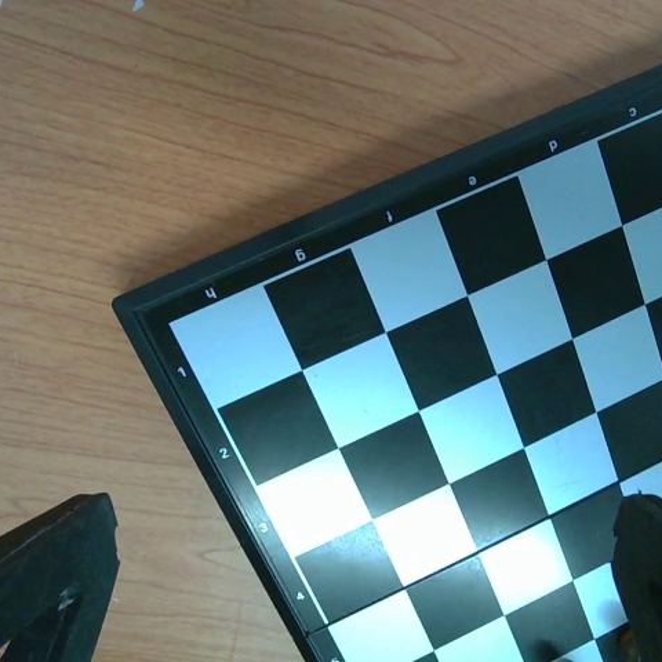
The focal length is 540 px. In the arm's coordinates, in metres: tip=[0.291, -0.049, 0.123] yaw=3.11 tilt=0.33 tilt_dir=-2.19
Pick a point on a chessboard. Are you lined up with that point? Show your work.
Chessboard: pixel (424, 385)
Going straight down, the gripper lands at: (315, 391)
Error right in the picture ~ 0.038 m
Error up in the picture ~ 0.000 m
Picture right, in the arm's axes = (cos(yaw), sin(yaw)) = (cos(3.11), sin(3.11)) = (-1.000, 0.032)
Picture up, in the arm's axes = (-sin(yaw), cos(yaw)) = (-0.032, -1.000)
Move = error right * picture right + error up * picture up = 0.038 * (-1.000, 0.032) + 0.000 * (-0.032, -1.000) = (-0.038, 0.001) m
Goal = tip + move = (0.291, -0.049) + (-0.038, 0.001) = (0.253, -0.048) m
Length of the move = sqrt((-0.038)**2 + 0.001**2) = 0.038 m
Lined up (within 0.02 m)? 0.038 >= 0.02, so no
